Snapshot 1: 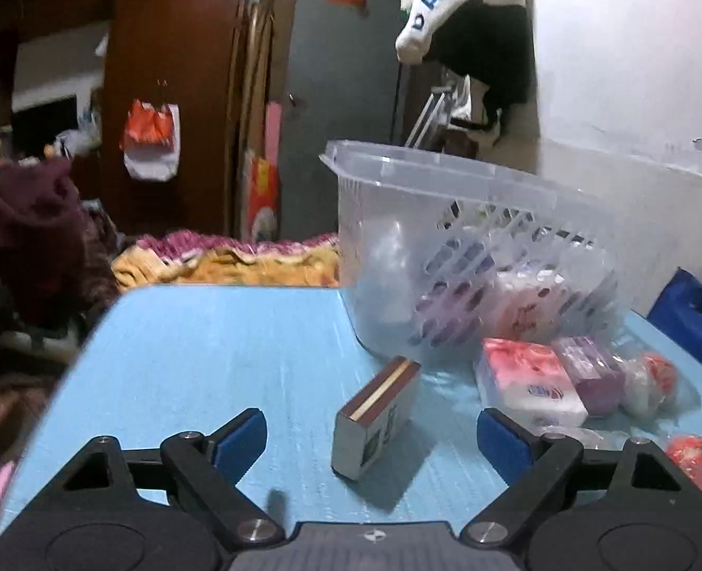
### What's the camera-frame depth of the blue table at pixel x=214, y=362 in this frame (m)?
Around 0.235 meters.

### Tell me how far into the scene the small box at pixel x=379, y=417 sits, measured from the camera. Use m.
Around 0.158 meters.

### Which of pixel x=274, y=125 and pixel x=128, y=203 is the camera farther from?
Pixel x=274, y=125.

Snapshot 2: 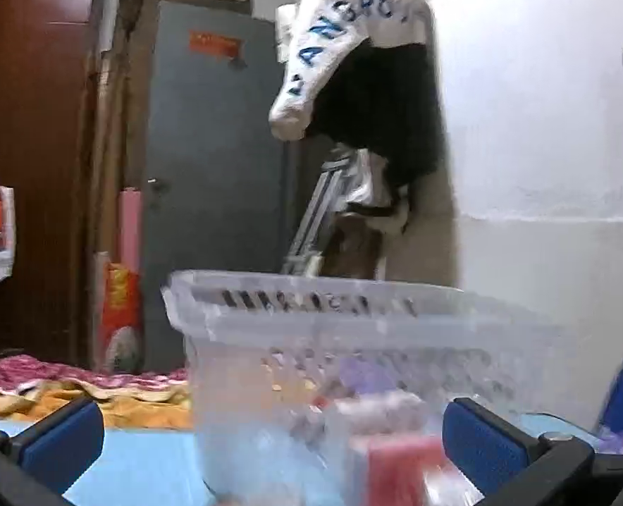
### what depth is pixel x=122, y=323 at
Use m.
Around 2.458 meters.

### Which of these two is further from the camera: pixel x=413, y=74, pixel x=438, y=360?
Pixel x=413, y=74.

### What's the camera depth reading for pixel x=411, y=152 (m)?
Around 1.407 meters.

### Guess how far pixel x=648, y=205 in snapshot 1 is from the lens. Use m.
Around 0.727 meters.

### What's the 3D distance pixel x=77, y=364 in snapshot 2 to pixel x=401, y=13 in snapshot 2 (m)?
Around 2.047 meters.

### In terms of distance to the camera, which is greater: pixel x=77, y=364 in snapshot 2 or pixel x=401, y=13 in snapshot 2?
Pixel x=77, y=364 in snapshot 2.

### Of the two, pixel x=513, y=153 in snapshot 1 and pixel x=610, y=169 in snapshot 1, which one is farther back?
Pixel x=513, y=153 in snapshot 1.

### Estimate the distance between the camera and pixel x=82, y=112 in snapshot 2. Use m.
Around 2.157 meters.

